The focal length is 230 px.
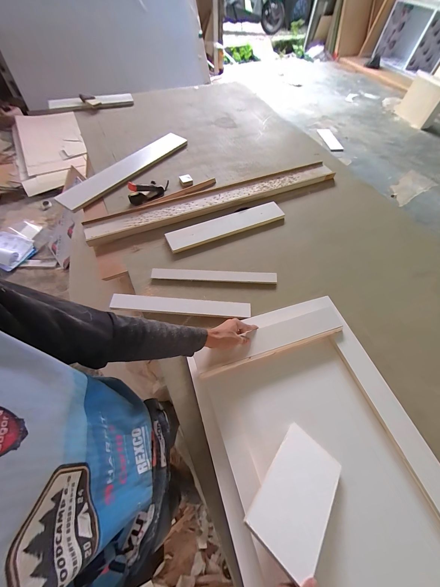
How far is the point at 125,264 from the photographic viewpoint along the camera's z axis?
80.8 centimetres

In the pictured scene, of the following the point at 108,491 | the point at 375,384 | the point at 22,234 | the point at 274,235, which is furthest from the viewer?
the point at 22,234

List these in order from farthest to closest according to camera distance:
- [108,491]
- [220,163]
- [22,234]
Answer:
[22,234], [220,163], [108,491]

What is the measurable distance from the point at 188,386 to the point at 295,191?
37.19 inches

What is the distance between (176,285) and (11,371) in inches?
22.85

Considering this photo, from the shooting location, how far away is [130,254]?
83.3 centimetres

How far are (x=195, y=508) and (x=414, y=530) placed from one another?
87.9 cm

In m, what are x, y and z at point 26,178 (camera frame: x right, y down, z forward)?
(-1.777, -1.058, 2.083)

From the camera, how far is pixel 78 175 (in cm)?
170.5

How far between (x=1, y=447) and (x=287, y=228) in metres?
0.965

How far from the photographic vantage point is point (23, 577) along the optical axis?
0.175m

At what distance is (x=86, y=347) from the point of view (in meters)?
0.345

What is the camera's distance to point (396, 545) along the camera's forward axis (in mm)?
483

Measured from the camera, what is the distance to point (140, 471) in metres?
0.377

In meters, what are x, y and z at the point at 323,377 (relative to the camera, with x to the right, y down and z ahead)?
(0.281, 0.229, 0.619)

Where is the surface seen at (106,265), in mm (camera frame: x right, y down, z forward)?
(-398, -99, 799)

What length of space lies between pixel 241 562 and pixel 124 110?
1.865m

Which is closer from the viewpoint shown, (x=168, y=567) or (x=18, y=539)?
(x=18, y=539)

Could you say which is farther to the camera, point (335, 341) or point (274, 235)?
point (274, 235)

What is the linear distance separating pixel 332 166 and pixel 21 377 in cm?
142.0

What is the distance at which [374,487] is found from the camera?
1.718 feet

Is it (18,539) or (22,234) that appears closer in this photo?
(18,539)

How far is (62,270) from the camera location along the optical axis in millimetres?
1693
